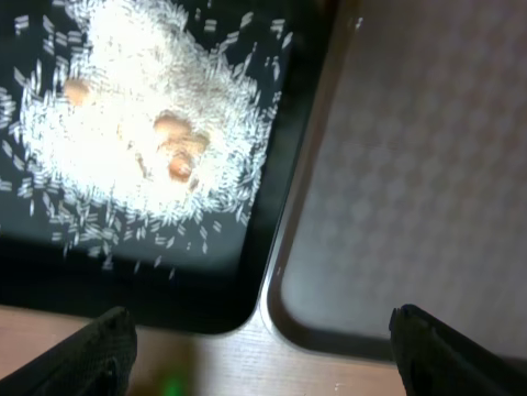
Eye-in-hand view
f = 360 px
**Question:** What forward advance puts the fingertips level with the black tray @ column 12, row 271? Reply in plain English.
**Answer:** The forward offset of the black tray @ column 12, row 271 from the gripper's fingertips along the gripper's axis is 9.8 centimeters.

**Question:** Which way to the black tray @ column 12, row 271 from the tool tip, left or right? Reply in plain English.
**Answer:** With respect to the fingers, the black tray @ column 12, row 271 is located on the left.

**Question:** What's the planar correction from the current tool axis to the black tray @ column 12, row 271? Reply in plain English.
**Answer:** Aligning the claw with the black tray @ column 12, row 271 in gripper coordinates takes 14.6 centimeters to the left and 5.8 centimeters down.

